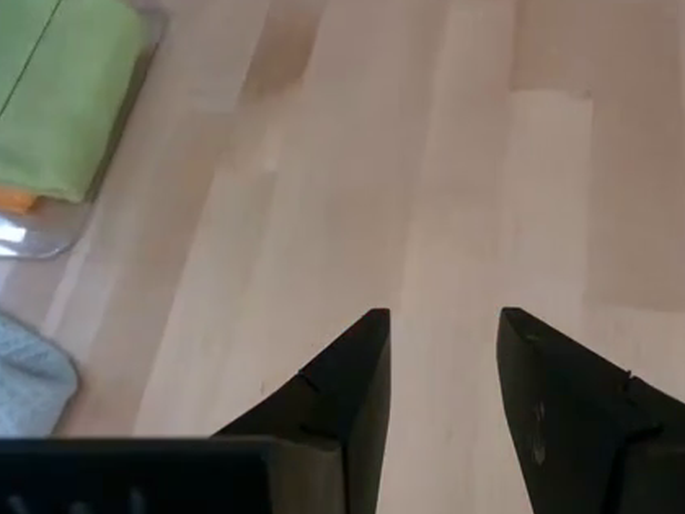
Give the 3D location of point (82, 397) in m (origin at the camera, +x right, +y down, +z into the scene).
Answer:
(-0.152, 0.082, 0.326)

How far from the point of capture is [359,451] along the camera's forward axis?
73 mm

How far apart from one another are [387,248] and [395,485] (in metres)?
0.122

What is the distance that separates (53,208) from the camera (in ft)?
1.305

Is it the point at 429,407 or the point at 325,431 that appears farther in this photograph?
the point at 429,407

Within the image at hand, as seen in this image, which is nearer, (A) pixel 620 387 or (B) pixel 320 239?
(A) pixel 620 387

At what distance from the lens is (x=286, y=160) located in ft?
1.130

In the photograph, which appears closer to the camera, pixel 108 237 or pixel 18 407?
pixel 18 407

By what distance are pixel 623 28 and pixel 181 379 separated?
0.330m

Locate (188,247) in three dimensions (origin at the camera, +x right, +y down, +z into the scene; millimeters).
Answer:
(-96, -6, 343)

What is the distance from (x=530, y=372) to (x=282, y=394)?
39 mm

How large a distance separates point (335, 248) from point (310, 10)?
19.9 cm

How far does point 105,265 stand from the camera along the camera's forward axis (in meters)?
0.361

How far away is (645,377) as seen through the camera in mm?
225

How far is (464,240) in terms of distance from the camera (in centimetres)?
28.1

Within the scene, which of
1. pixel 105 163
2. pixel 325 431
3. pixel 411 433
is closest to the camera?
pixel 325 431

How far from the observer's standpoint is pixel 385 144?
323 mm

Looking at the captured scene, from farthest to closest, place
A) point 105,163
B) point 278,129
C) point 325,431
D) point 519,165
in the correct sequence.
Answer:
point 105,163
point 278,129
point 519,165
point 325,431

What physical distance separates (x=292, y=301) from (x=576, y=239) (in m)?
0.157

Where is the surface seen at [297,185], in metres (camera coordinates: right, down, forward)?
(-0.027, -0.045, 0.334)

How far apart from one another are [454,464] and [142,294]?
21.4 centimetres

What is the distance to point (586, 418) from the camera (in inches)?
2.56

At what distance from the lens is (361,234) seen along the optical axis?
30.5cm
